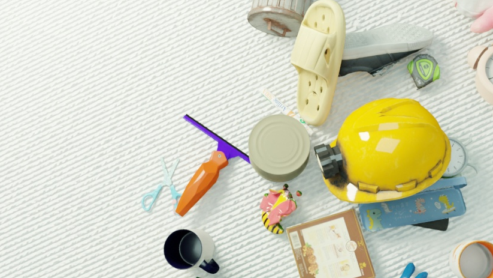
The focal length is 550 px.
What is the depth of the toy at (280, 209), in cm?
112.0
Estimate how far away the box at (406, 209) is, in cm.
106.9
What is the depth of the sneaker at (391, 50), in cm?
112.6
